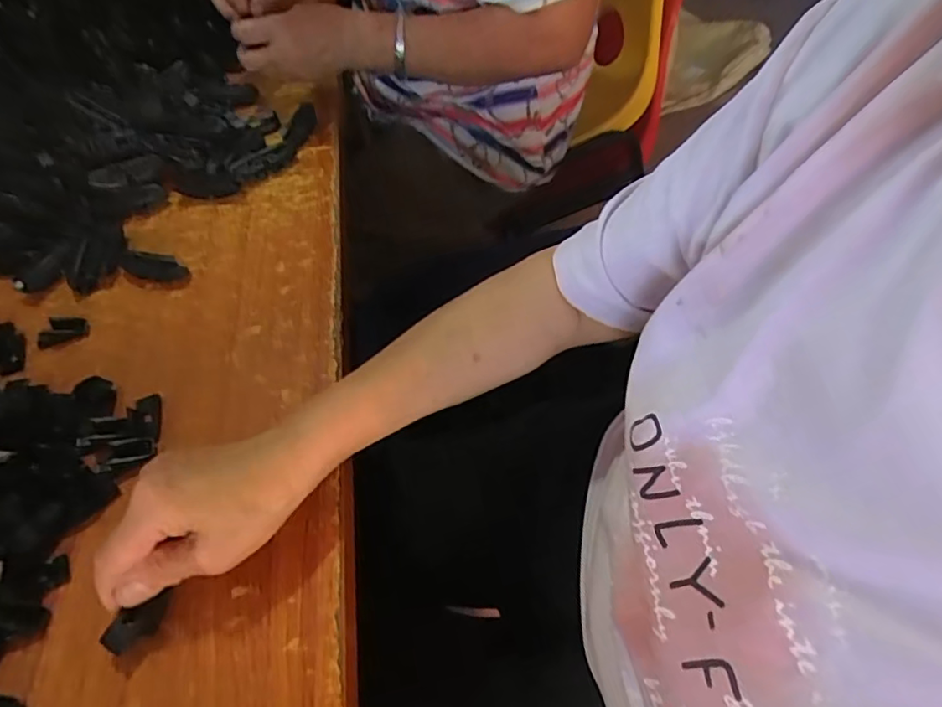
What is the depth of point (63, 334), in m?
0.482
